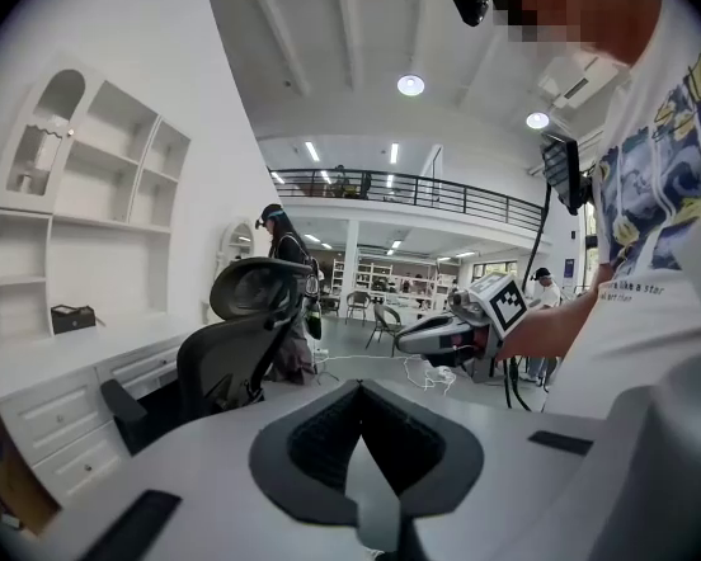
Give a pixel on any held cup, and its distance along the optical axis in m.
No held cup in view.
For this image, determine the depth of the chair seen at (231,336). Report lengths in m.
About 0.37 metres.
